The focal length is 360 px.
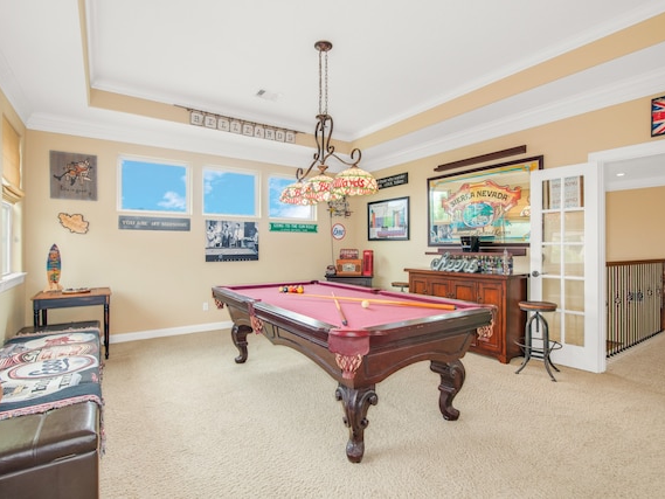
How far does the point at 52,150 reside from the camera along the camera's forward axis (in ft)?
13.5

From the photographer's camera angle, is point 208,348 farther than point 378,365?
Yes

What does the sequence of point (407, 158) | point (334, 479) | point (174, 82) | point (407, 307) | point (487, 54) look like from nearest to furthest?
1. point (334, 479)
2. point (407, 307)
3. point (487, 54)
4. point (174, 82)
5. point (407, 158)

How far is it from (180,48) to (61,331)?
272cm

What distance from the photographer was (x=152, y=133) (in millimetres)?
4595

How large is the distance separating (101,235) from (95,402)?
3.25 m

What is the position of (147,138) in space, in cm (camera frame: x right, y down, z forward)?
(-239, -144, 461)

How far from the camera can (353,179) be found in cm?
284

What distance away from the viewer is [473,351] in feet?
13.1

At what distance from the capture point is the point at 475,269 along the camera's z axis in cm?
399

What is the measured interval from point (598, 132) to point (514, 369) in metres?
2.41

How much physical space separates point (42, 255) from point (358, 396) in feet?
13.5

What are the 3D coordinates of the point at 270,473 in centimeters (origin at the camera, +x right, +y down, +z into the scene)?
(-33, 120, 190)

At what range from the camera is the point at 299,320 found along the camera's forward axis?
2.07 m

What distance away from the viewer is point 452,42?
10.1ft

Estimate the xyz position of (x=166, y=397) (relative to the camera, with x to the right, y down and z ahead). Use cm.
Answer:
(-132, 118, 283)

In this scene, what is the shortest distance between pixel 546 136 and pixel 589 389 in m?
2.51

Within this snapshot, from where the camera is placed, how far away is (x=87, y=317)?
170 inches

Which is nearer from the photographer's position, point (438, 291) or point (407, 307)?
point (407, 307)

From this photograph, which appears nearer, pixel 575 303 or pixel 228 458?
pixel 228 458

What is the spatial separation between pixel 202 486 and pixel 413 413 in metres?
1.46

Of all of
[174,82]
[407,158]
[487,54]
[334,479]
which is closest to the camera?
[334,479]

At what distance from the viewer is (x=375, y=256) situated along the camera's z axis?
606 cm
